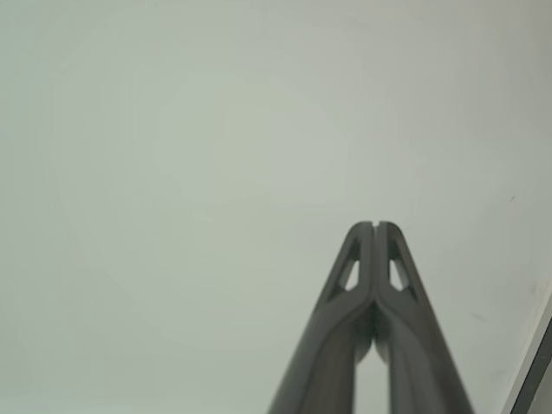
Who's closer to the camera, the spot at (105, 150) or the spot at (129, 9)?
spot at (129, 9)
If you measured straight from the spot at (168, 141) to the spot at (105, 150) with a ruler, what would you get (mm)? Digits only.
90
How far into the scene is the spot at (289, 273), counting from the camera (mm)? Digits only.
730
